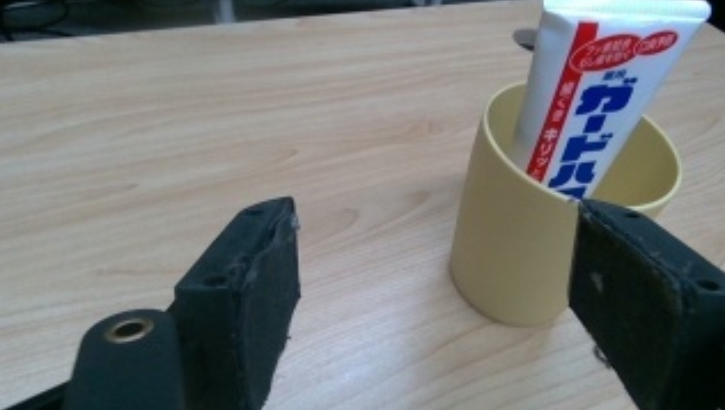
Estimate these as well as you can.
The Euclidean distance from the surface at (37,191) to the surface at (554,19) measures 11.1 inches.
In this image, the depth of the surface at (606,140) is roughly 7.6 inches.
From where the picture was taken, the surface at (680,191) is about 13.6 inches away.
